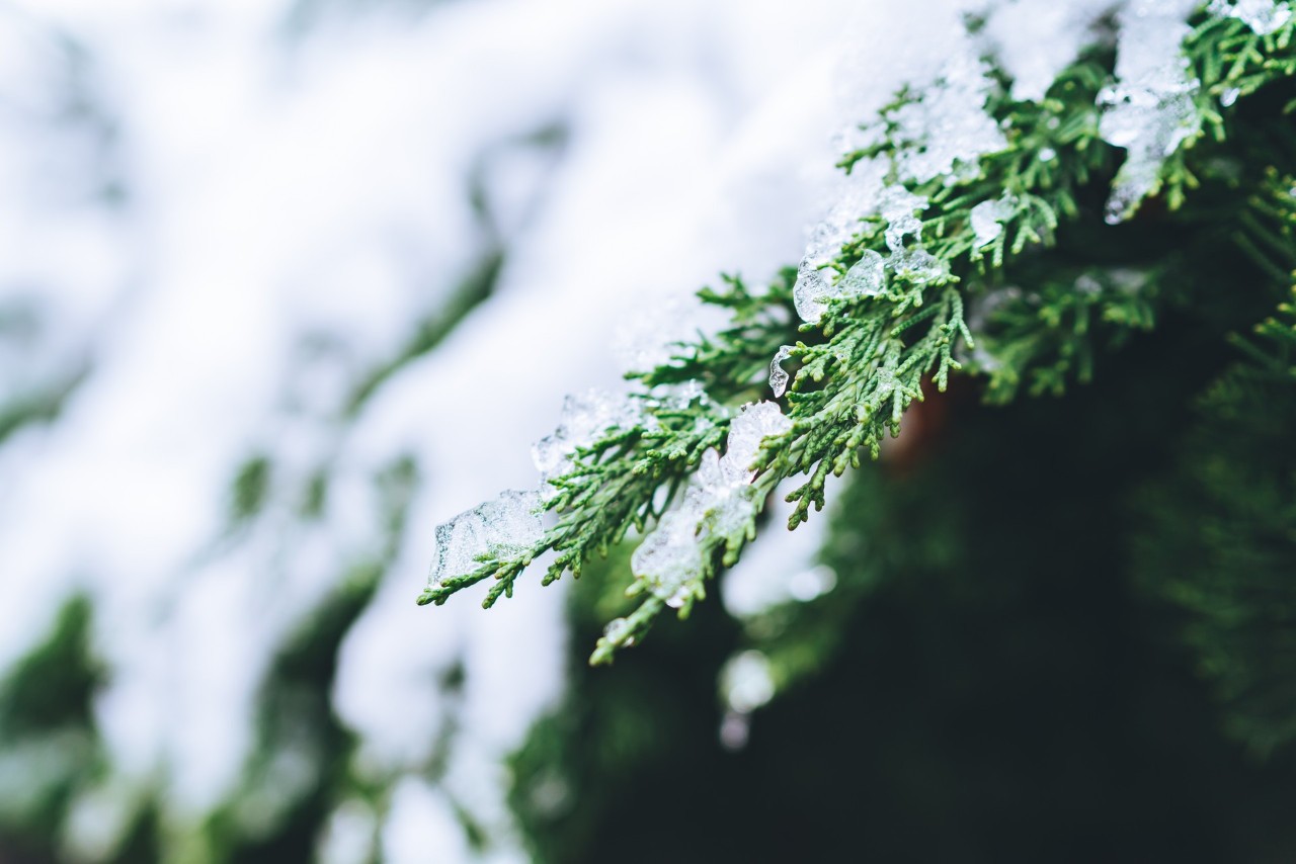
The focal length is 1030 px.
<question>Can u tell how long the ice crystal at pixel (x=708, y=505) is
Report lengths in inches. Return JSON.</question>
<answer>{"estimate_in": 1.2}</answer>
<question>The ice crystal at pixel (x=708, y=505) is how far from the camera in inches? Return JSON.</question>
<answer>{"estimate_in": 5.4}</answer>
